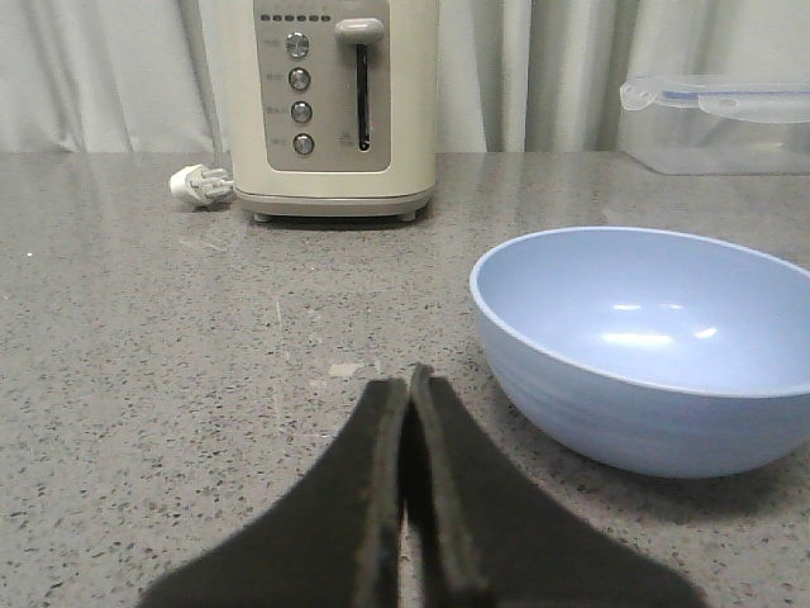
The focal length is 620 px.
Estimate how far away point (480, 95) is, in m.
0.672
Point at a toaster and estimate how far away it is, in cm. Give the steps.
Position in the image: (330, 81)
Edge pixels: (229, 110), (436, 110)
Apparent size = 436 − 229 = 207 px
Actual size ≈ 13.8 cm
Distance = focal length × actual size / apparent size = 620 × 13.8 / 207 = 41.3 cm
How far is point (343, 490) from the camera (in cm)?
7.8
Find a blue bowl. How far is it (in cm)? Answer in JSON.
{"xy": [653, 347], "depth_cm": 27.9}
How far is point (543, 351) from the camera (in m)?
0.187
